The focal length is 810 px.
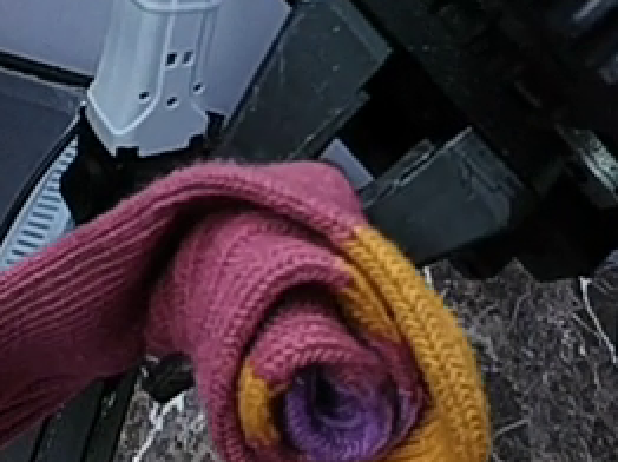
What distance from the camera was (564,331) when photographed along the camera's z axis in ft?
2.202

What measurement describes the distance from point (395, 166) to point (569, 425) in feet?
1.701

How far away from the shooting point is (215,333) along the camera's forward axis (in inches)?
3.99

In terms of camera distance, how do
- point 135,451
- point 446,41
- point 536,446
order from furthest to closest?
point 536,446 > point 135,451 > point 446,41

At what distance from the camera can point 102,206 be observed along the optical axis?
0.494 metres

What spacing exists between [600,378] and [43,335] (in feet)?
1.946

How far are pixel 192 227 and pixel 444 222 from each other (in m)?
0.045

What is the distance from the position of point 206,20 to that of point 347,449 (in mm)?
358

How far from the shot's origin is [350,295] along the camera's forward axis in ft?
0.329

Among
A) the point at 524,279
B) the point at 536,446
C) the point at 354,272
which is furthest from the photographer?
the point at 524,279

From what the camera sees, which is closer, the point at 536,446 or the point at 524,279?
the point at 536,446

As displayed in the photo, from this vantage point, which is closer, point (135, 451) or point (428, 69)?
point (428, 69)

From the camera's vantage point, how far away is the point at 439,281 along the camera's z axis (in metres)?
0.677

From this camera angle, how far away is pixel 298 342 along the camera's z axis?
95 millimetres

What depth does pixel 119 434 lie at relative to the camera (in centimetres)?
50.0

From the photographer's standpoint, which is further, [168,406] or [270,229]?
[168,406]

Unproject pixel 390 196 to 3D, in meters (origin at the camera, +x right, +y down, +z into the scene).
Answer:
(0.014, -0.006, 0.138)

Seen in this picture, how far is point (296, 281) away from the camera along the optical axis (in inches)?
3.85

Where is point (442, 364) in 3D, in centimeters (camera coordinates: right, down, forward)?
(1.7, 1.7, 10.1)

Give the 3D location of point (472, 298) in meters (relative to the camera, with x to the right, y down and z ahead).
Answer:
(0.138, 0.058, 0.674)

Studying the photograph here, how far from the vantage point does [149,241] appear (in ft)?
0.388

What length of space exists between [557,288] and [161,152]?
1.319ft
